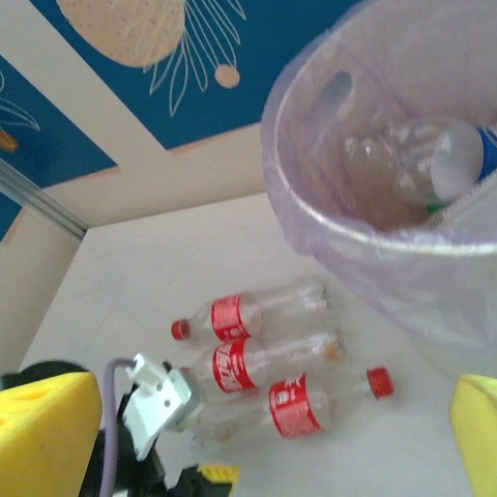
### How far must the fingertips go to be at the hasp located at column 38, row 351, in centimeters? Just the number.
Hasp not found.

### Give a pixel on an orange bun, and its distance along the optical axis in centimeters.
Orange bun not found.

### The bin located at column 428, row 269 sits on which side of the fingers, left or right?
right

